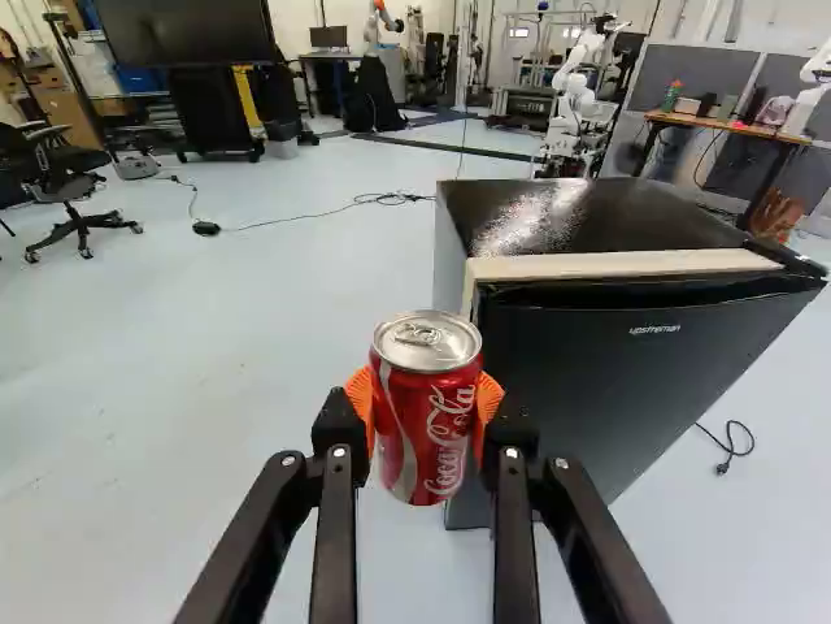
What is the true length of the red cola can, not its size in pixels?
Answer: 11.3 centimetres
Hey, how wide's the red cola can?
Answer: 5.1 centimetres
what is distance of the red cola can to the camera
Answer: 15.0 centimetres
